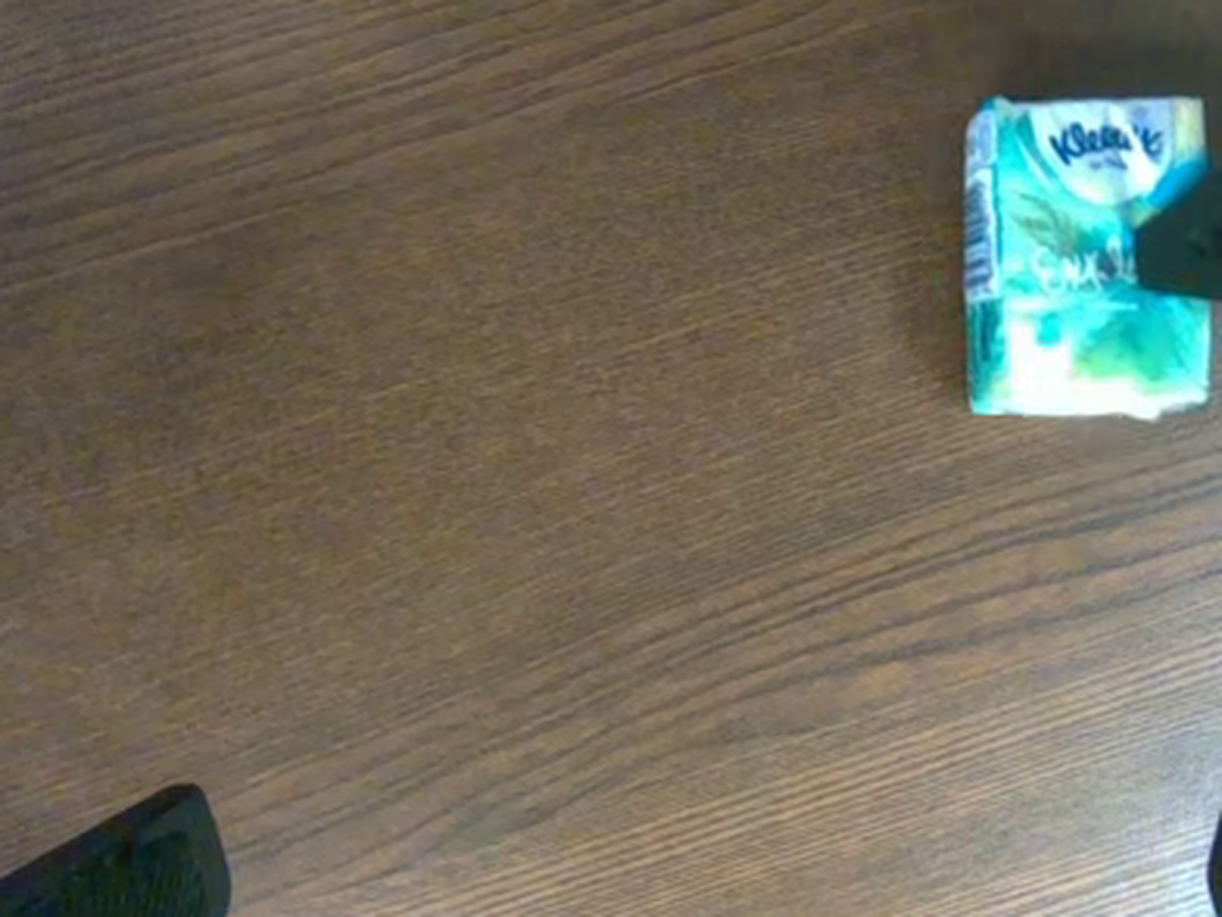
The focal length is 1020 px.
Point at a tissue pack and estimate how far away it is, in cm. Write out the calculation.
Position in the image: (1086, 347)
Endpoints: (1086, 101), (1086, 413)
Span in the image = 413 - 101 = 312 px
Real span ≈ 7.5 cm
Distance = focal length · real span / span in the image = 1020 · 7.5 / 312 = 24.5 cm
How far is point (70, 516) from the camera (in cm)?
25.6
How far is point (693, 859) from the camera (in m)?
0.26
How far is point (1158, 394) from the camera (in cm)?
24.4
